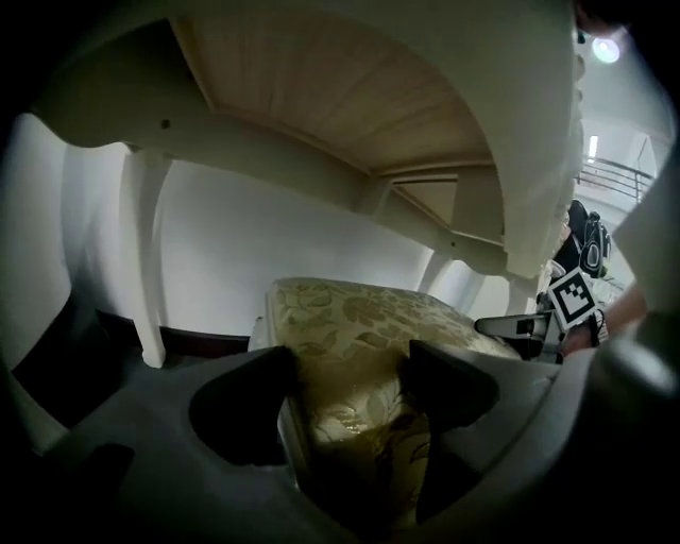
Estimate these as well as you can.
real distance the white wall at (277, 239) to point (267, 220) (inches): 2.1
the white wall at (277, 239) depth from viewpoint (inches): 15.2
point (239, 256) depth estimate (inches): 14.0
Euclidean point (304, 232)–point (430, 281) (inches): 21.1
